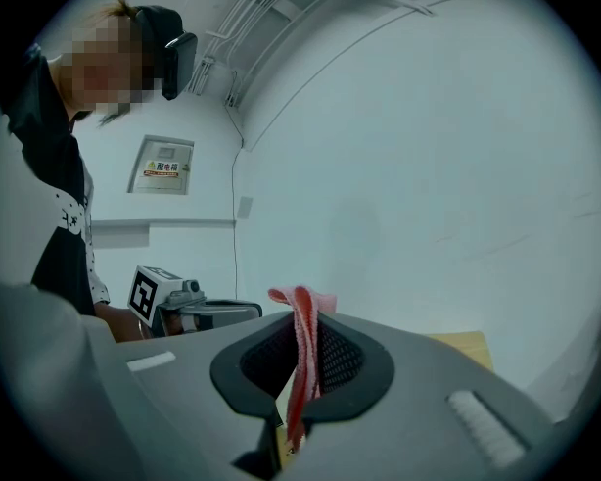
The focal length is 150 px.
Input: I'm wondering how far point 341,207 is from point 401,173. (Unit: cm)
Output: 26.3 cm.
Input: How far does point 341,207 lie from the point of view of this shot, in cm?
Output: 59.1 cm.
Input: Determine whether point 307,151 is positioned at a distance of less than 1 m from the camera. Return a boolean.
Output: True
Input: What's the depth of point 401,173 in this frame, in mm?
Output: 407 mm.
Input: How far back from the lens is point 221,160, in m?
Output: 1.153 m.
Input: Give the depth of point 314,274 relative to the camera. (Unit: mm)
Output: 705 mm.
